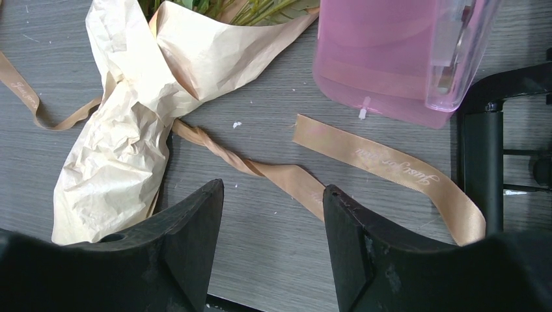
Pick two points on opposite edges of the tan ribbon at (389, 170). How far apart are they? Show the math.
Actual span ≈ 16.6 cm
Edges: (300, 115), (484, 229)
Apparent span = √((484 − 300)² + (229 − 115)²) = 216 px
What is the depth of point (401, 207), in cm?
23.7
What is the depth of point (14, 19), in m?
0.403
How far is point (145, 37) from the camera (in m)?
0.221
